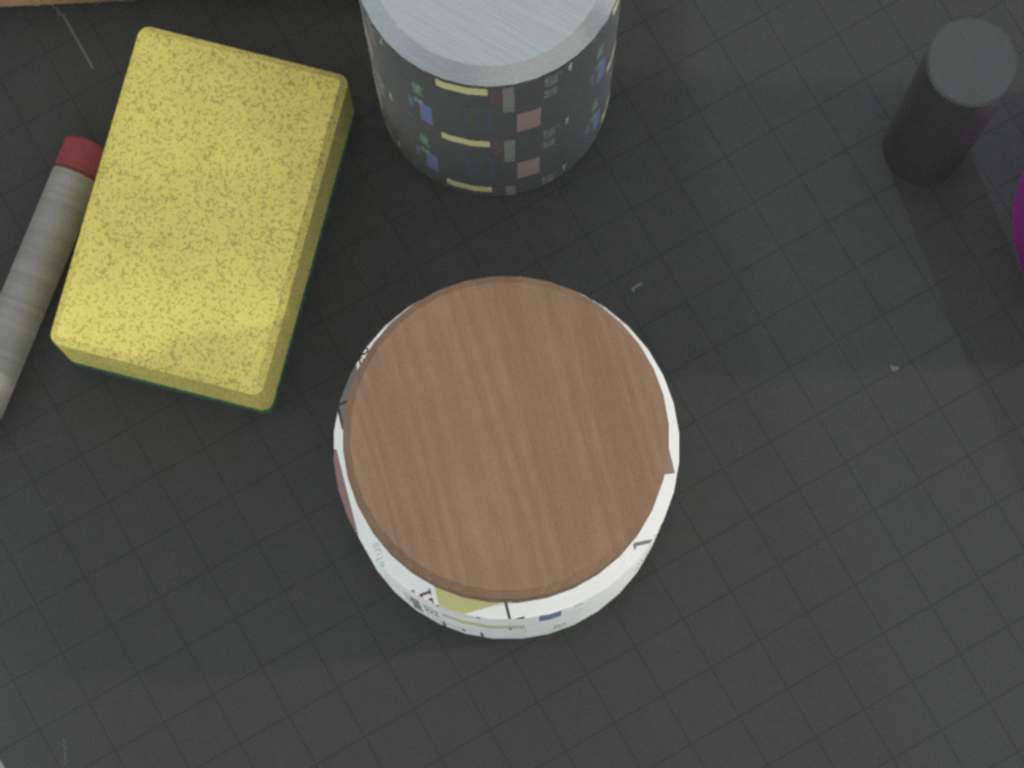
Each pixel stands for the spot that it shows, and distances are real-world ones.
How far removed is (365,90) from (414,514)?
16.4 centimetres

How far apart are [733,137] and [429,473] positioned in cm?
16.6

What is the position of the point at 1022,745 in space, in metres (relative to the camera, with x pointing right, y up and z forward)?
(0.140, -0.099, 0.743)

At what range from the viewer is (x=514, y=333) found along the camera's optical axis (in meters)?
0.666

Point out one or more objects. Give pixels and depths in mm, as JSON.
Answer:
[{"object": "sponge", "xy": [205, 220], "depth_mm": 730}]

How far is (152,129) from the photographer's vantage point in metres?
0.734

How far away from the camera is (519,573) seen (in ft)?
2.154

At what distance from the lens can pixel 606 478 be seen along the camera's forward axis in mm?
660

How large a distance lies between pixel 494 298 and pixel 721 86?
0.140 meters

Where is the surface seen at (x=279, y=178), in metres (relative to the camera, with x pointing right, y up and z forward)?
(-0.063, 0.056, 0.732)

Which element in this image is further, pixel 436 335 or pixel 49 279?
pixel 49 279

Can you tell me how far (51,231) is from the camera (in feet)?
2.474

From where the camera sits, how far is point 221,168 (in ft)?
2.403

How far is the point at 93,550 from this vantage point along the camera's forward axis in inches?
29.63

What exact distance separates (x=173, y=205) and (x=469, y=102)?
0.345 ft

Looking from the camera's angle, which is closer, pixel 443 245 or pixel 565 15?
pixel 565 15

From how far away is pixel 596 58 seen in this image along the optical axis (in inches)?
26.63
